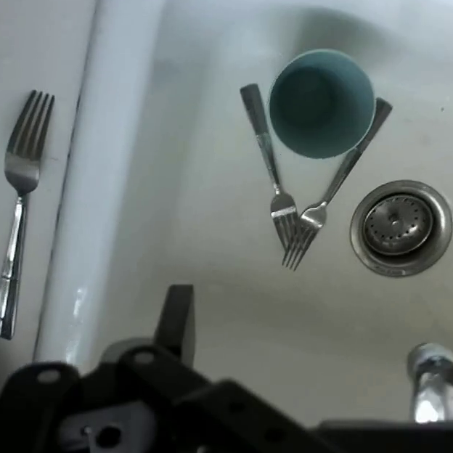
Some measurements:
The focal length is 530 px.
Operator: When the wrist drifts right in the image from above the drain, is it going away from or toward the light-blue cup?
Robot: away from
Operator: Is it true that the light-blue cup is anywhere but the left half of the image?
Robot: yes
Operator: I want a half-size crop that includes the drain. Which half do I discard, right or left?
Robot: left
